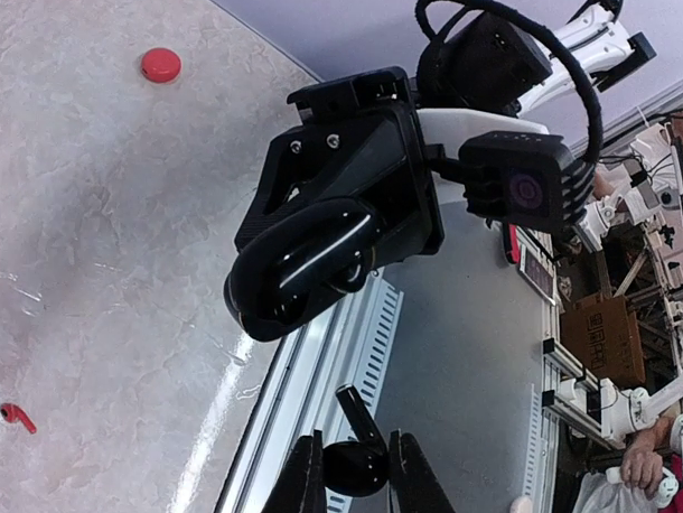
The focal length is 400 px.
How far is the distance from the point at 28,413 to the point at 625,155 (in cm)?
85.8

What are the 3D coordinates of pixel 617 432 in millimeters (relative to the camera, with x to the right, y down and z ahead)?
(648, 418, 710)

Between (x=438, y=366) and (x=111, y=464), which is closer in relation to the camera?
(x=111, y=464)

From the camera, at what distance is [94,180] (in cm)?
31.5

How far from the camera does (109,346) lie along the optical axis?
0.277m

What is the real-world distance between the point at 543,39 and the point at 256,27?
0.611 m

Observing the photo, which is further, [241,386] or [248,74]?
[248,74]

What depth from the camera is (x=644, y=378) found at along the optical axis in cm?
208.9

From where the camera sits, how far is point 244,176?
42.5 cm

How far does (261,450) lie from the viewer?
0.321 m

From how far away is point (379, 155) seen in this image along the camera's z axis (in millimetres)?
152

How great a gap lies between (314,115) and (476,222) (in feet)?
1.914

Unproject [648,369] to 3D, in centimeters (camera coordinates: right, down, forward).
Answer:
(269.0, 99.4, 264.1)

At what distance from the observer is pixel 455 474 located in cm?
44.0

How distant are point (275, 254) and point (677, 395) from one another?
93.6 cm

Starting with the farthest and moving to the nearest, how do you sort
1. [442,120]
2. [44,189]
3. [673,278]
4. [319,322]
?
[673,278], [319,322], [44,189], [442,120]

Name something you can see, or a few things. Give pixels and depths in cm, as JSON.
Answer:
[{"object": "black earbud", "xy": [356, 465], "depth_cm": 8.7}, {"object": "red disc", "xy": [160, 64], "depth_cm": 38.6}]

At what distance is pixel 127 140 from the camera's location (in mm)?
349
